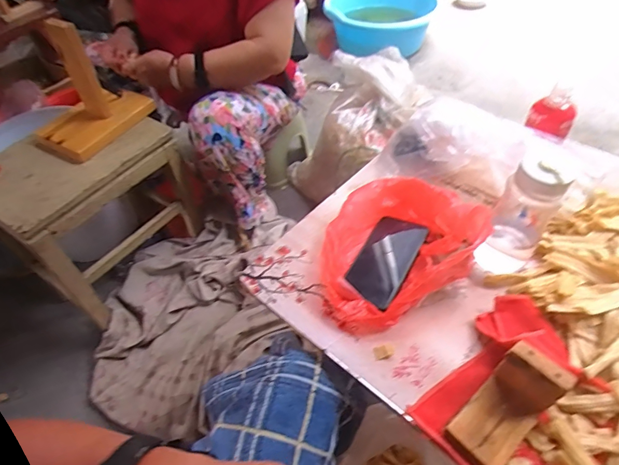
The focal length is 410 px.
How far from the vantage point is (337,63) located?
1229mm

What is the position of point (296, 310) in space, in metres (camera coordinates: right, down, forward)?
(-0.018, 0.108, 0.576)

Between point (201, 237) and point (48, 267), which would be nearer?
point (48, 267)

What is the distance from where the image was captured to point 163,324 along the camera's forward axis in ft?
3.369

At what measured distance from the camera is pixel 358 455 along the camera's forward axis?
57.9 cm

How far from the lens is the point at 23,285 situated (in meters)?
1.178

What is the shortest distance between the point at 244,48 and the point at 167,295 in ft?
2.085

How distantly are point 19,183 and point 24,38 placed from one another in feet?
3.209

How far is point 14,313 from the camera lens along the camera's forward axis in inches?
46.29

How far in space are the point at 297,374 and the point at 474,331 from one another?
23.3cm

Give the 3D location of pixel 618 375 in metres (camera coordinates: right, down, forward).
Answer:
(0.344, 0.160, 0.462)

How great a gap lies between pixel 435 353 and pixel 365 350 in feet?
0.288

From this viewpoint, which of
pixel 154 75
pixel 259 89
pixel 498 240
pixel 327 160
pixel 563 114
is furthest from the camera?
pixel 327 160

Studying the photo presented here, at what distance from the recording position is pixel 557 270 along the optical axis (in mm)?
564

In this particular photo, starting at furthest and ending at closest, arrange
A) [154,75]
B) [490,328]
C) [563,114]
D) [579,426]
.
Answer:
[154,75] > [563,114] > [490,328] > [579,426]

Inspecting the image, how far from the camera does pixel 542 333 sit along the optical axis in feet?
1.635

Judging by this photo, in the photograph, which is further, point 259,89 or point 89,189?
point 259,89

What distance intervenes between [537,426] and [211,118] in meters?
0.793

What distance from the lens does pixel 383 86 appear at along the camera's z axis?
1.166 meters

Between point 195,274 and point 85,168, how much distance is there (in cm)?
38.2

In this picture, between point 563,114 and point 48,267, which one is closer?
point 563,114

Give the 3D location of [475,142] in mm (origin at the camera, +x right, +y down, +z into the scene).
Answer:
(274, -148, 685)

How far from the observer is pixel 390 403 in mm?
487
